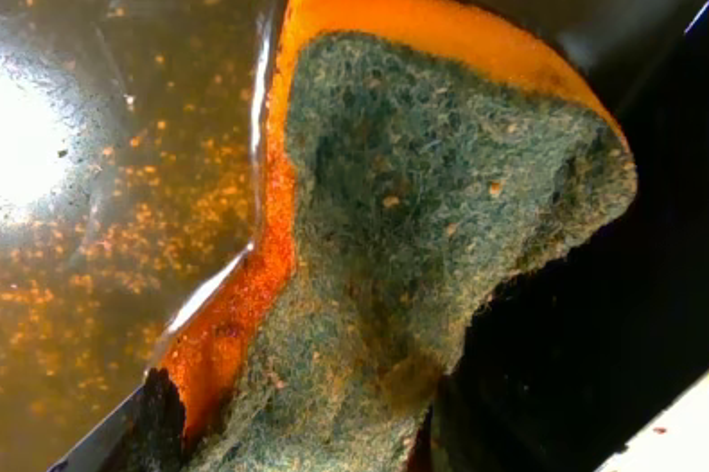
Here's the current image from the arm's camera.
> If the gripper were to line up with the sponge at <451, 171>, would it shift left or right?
right
